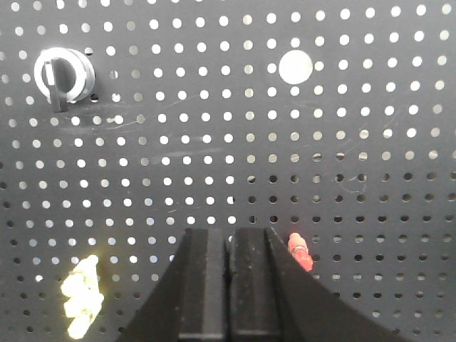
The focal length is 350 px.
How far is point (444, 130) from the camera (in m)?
0.257
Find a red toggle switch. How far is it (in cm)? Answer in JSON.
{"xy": [300, 251], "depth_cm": 25.2}
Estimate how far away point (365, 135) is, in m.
0.259
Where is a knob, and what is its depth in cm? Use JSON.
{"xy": [63, 73], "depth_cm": 25.0}
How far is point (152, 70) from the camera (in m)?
0.260
